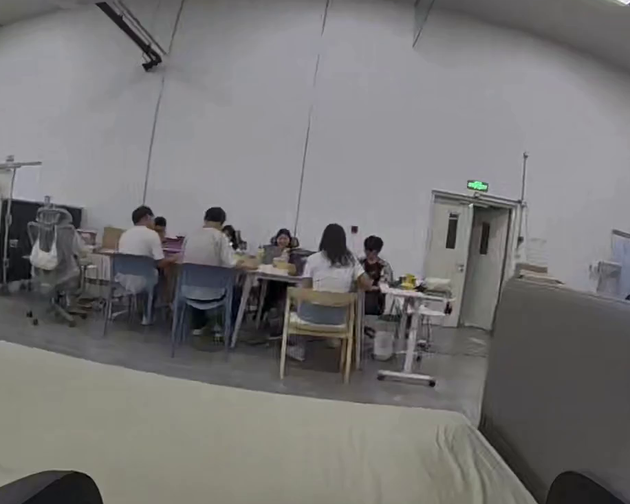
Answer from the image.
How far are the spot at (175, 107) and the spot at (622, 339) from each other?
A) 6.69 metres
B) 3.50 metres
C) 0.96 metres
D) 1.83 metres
A)
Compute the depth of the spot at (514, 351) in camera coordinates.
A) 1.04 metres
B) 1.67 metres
A)
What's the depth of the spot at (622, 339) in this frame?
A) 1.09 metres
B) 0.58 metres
B)
